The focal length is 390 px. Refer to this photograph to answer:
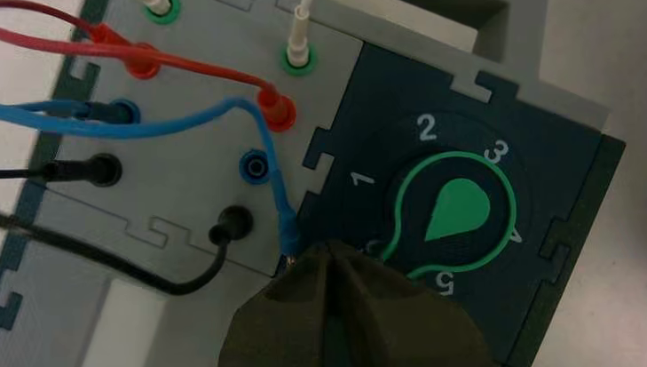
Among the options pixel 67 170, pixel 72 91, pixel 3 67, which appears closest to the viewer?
pixel 67 170

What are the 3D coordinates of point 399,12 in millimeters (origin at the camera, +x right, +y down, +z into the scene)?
(47, -105, 240)

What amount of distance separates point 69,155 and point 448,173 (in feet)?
0.47

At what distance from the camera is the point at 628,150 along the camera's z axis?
24.3 centimetres

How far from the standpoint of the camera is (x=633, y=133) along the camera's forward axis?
24.3 centimetres

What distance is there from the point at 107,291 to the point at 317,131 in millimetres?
107

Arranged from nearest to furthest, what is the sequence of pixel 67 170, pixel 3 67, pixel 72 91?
pixel 67 170
pixel 72 91
pixel 3 67

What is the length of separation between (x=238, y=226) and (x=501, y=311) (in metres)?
0.11

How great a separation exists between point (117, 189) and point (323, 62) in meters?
0.10

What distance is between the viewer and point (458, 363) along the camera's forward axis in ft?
0.23

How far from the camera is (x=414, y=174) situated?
0.13 meters

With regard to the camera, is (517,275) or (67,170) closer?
(67,170)

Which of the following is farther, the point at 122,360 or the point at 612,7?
the point at 612,7

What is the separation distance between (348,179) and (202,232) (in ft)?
0.20

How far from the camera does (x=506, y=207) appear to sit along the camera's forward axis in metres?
0.13

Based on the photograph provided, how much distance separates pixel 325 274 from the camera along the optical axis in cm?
10.5

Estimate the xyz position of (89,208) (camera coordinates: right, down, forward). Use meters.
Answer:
(-0.094, 0.010, 0.149)

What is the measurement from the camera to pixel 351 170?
15.1 cm

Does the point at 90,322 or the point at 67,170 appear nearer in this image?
the point at 67,170

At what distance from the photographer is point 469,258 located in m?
0.14

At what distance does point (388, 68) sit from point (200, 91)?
73 mm

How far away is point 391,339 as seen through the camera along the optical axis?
7.3cm

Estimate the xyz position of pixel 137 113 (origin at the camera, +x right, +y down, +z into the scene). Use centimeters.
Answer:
(-7.3, -2.7, 14.6)
